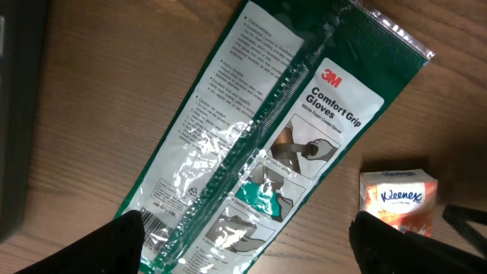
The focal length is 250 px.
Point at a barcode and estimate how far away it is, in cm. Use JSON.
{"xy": [157, 230], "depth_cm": 22.4}
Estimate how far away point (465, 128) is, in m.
0.200
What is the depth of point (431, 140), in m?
0.205
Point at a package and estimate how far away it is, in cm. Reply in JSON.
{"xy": [313, 62], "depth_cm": 17.9}
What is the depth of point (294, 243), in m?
0.240
